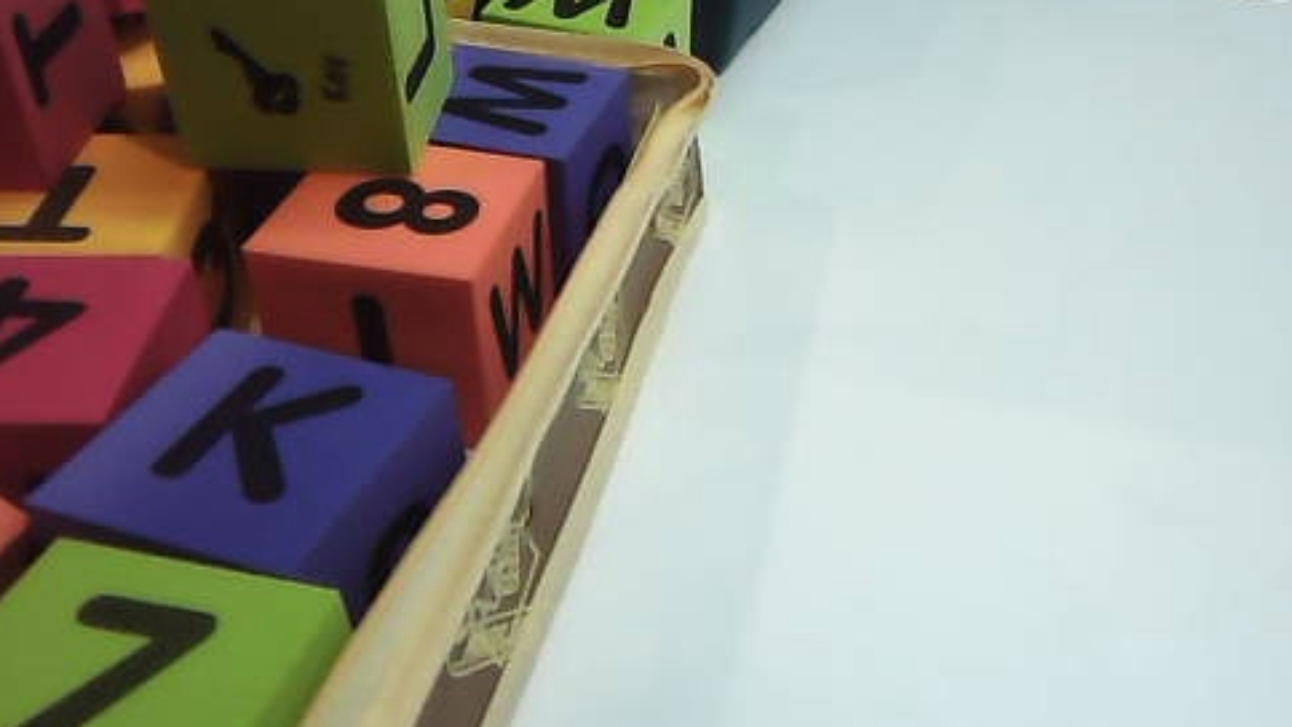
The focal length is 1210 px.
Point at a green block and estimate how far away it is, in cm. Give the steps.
Pixel: (295, 22)
Edges: (149, 22), (451, 29)
Apparent size = √((451 − 149)² + (29 − 22)²) = 302 px
Actual size ≈ 6.8 cm
Depth = focal length × actual size ÷ apparent size = 1210 × 6.8 ÷ 302 = 27.2 cm
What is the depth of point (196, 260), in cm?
27.7
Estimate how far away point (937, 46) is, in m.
0.50
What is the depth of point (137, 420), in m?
0.21
